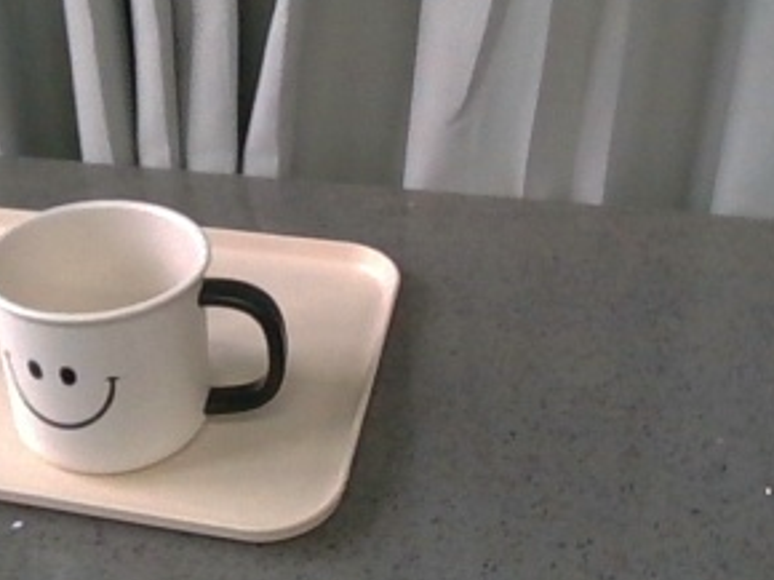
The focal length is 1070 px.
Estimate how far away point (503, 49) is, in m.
0.603
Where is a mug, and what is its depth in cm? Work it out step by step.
Pixel: (89, 375)
Endpoints: (1, 362), (267, 294)
Size in the image = √((267 - 1)² + (362 - 294)²) = 275 px
Physical size ≈ 11.0 cm
Distance from the camera = focal length · physical size / size in the image = 1070 · 11.0 / 275 = 42.8 cm
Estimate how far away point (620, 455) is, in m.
0.464
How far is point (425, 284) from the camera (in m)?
0.583
